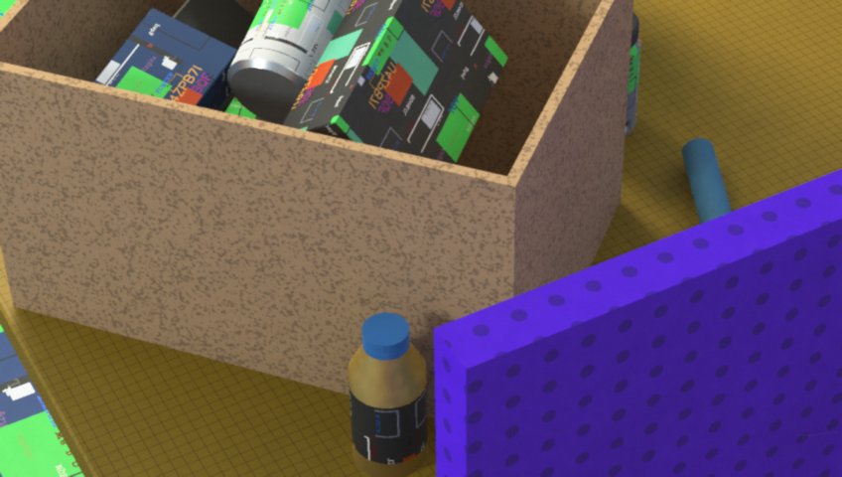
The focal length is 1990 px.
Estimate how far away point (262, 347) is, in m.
1.369
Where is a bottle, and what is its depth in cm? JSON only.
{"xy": [388, 399], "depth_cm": 126.0}
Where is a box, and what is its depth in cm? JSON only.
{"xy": [402, 78], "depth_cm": 128.9}
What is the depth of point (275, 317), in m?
1.344
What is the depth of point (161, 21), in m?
1.353
